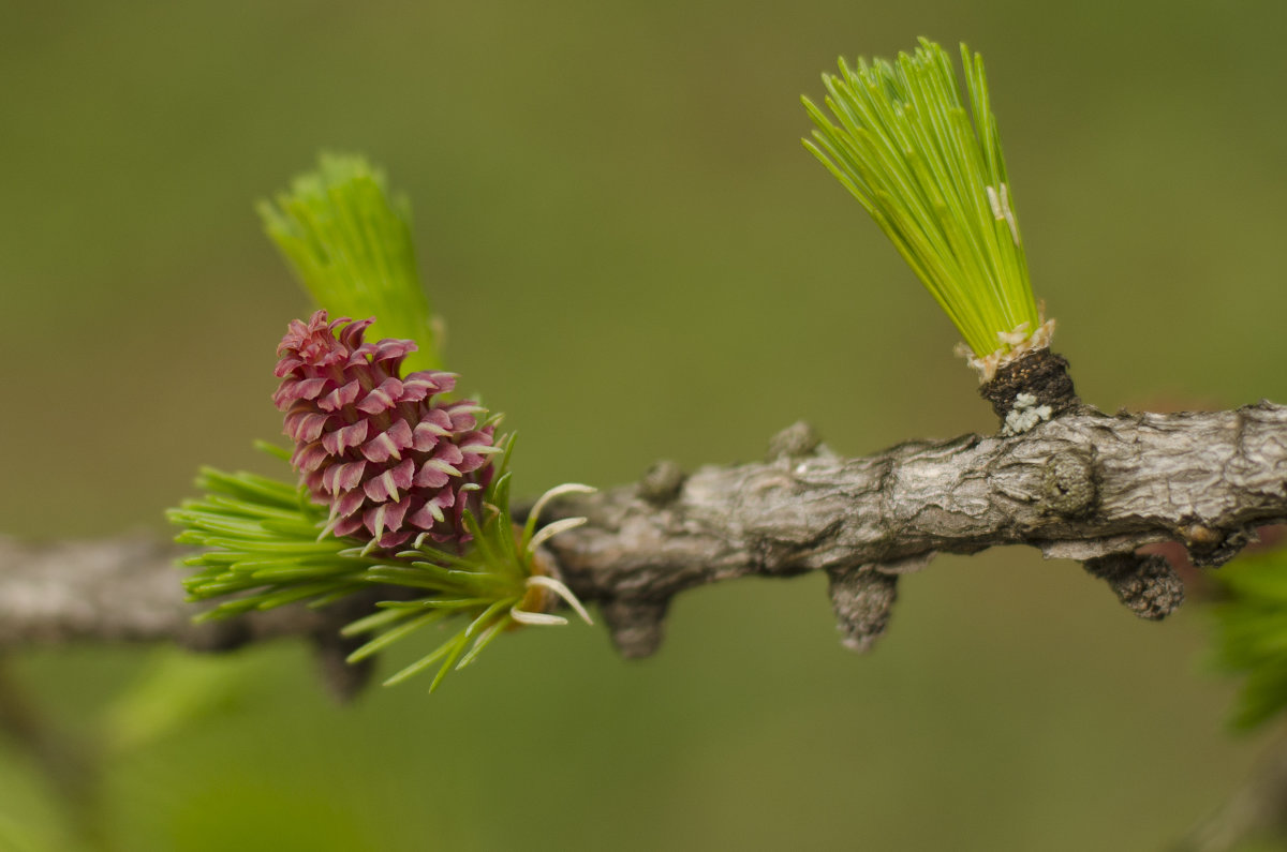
(1) In this image, is the pink larch cone at pixel (379,434) narrower than 2 cm?
Solution: Yes.
(2) I'm about to grab the cluster of green needle at pixel (335,568). How wide is it?
Solution: Roughly 1.5 cm.
(3) What's the physical length of the cluster of green needle at pixel (335,568)?
Solution: Roughly 2.2 cm.
(4) Determine the length of the pink larch cone at pixel (379,434).
Solution: Roughly 1.5 cm.
